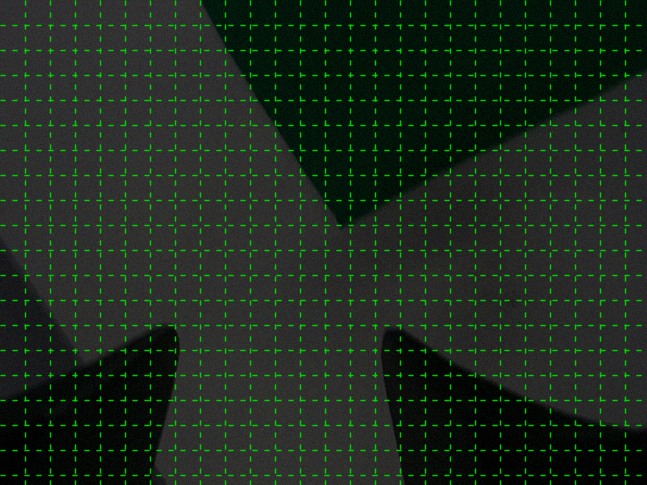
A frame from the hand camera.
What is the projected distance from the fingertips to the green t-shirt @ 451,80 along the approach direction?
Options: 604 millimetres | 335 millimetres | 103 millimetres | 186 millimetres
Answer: 103 millimetres
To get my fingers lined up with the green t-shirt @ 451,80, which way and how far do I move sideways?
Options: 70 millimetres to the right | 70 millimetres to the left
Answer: 70 millimetres to the right
